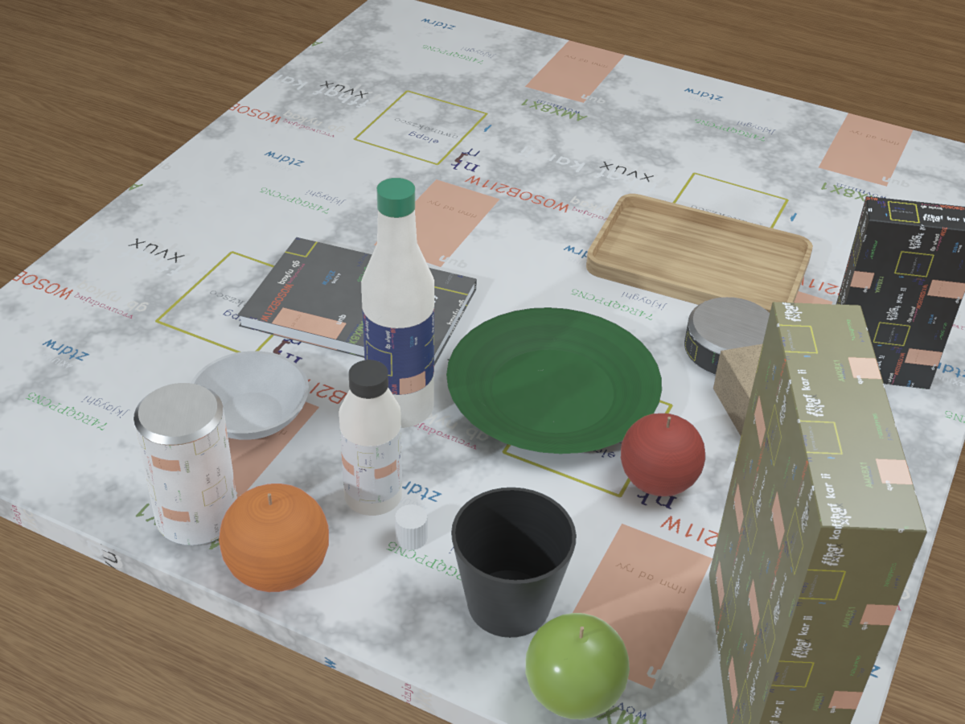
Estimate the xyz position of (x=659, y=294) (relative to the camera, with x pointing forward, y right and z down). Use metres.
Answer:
(1.266, 0.175, -0.067)

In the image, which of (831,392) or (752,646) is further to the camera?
(752,646)

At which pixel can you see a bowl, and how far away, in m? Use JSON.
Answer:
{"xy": [256, 392], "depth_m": 1.139}

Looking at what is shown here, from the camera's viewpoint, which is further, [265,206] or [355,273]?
[265,206]

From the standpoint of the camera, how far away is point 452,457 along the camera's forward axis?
1.093 meters

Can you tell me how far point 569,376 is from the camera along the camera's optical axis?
116.7cm

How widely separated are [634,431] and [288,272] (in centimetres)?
40.5

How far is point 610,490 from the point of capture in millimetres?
1069

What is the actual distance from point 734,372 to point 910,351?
0.170 meters

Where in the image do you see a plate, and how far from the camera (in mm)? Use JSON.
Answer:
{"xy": [553, 380], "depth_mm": 1163}

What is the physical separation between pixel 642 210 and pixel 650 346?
0.716 feet

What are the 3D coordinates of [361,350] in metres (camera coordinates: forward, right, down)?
(1.181, -0.112, -0.011)

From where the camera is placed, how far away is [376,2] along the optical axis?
1715 mm

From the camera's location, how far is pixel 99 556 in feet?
3.372

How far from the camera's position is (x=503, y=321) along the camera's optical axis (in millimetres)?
1199

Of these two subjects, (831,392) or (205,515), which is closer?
(831,392)

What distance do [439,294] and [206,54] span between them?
2057 mm

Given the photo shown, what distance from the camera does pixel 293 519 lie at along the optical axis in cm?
94.2

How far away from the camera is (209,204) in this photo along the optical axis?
4.455ft
